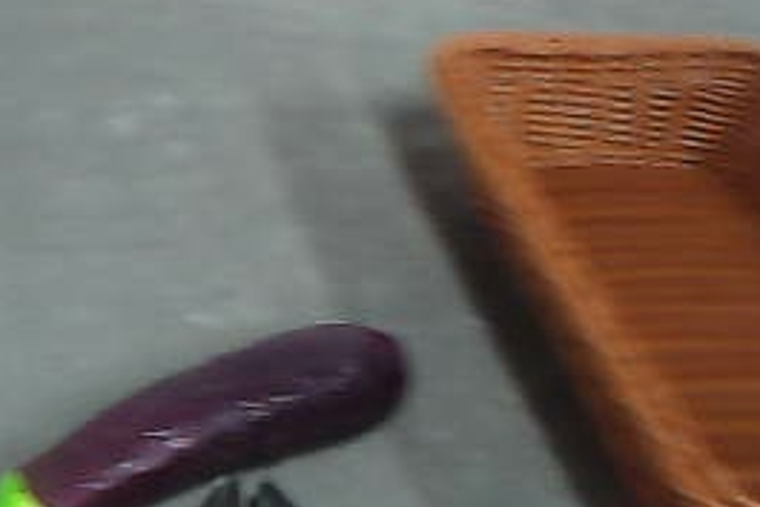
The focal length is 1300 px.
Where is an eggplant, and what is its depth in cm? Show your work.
Location: (285, 396)
Endpoints: (149, 387), (186, 487)
Size in pixels = √((186 − 149)² + (487 − 387)²) = 107 px
True size ≈ 3.4 cm
Distance from the camera = focal length × true size / size in pixels = 1300 × 3.4 / 107 = 41.3 cm
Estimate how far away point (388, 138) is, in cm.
62.4
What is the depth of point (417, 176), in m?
0.605
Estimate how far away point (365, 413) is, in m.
0.446
